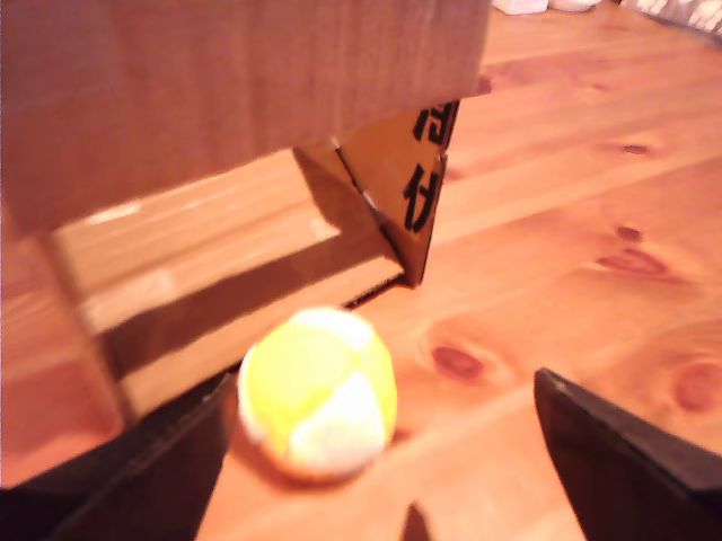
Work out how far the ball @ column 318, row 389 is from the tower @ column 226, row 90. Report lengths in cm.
9.3
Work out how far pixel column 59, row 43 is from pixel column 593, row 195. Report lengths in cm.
29.1
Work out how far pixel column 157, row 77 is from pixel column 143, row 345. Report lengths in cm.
11.4
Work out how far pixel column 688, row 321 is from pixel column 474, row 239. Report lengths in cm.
10.8
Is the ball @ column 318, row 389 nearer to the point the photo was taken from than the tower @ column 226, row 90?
No.
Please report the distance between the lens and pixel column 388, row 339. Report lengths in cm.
22.4
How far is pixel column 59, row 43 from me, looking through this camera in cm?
9.9
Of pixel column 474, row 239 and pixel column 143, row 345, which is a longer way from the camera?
pixel column 474, row 239
